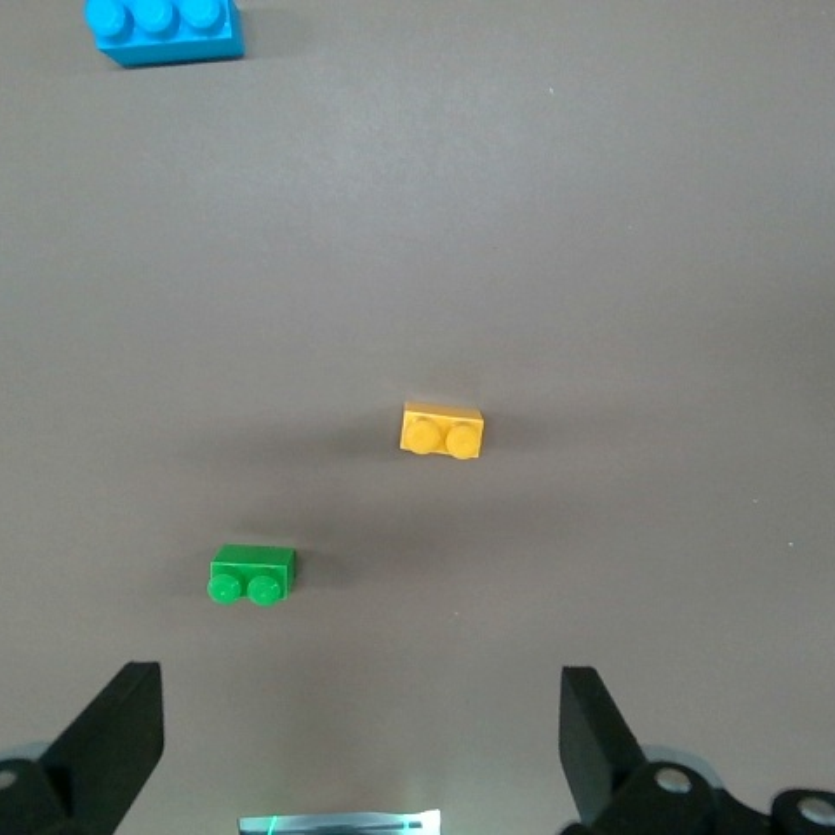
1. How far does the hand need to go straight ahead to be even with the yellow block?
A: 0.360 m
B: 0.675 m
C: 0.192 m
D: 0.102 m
A: 0.360 m
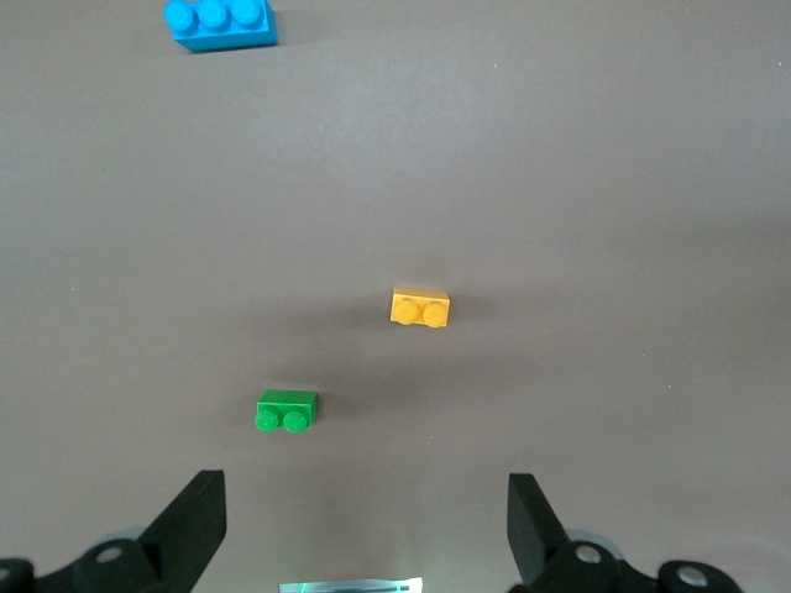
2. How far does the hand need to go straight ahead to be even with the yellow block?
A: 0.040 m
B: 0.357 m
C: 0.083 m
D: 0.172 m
B: 0.357 m
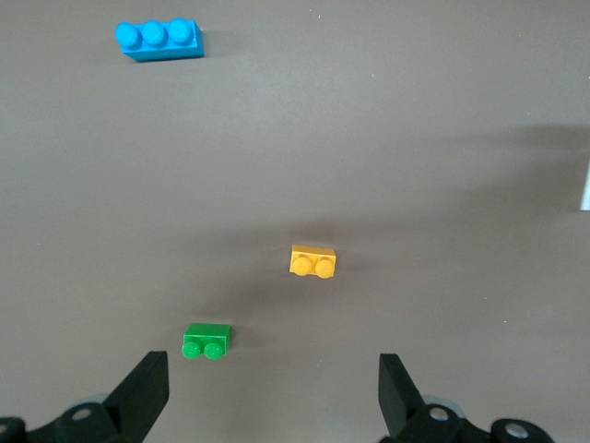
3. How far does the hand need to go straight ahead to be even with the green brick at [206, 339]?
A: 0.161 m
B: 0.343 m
B: 0.343 m
